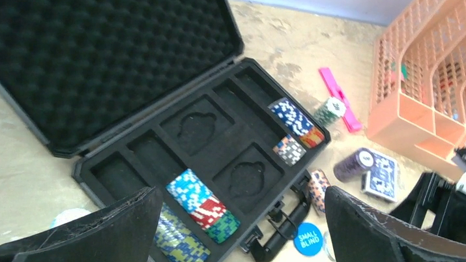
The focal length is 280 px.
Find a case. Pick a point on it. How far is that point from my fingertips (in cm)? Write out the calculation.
Where the fingertips would meet: at (241, 192), depth: about 14.8 cm
Case: at (111, 62), depth: about 36.7 cm
Ahead = object depth - fingertip depth = 36.7 - 14.8 = 21.9 cm
Right of the fingertips: about -18.4 cm
Down from the fingertips: about -13.4 cm
Total distance = sqrt(ahead^2 + right^2 + down^2) = sqrt(21.9^2 + (-18.4)^2 + (-13.4)^2) = 31.6 cm
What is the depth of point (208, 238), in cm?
34.3
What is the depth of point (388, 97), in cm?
56.3
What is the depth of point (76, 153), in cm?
33.3
